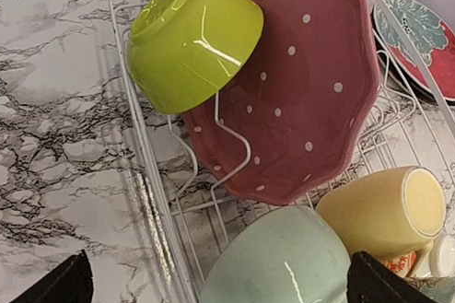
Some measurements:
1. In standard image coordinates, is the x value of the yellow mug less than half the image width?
no
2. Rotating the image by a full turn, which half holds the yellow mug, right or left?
right
